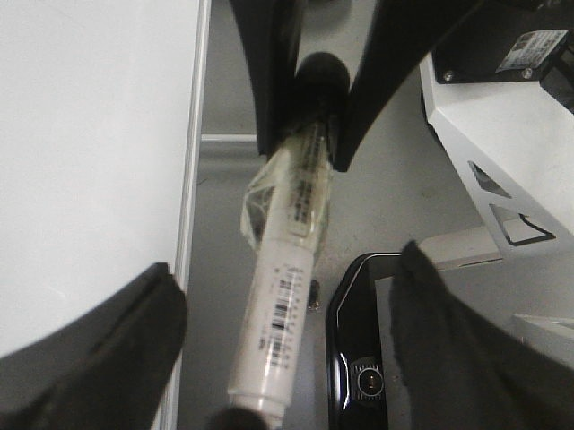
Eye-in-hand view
**i need the depth for the spot at (428, 409)
Answer in a sentence.**
It's about 8.9 cm away.

**So how far away from us is the spot at (232, 172) in this picture? Answer in a sentence.**
It's 119.5 cm away.

**Need the closer of the spot at (411, 219) and the spot at (104, 245) to the camera. Answer in a sentence.**
That would be the spot at (104, 245).

**Estimate the camera's range to the spot at (176, 74). Tell me briefly.**
46.4 cm or so.

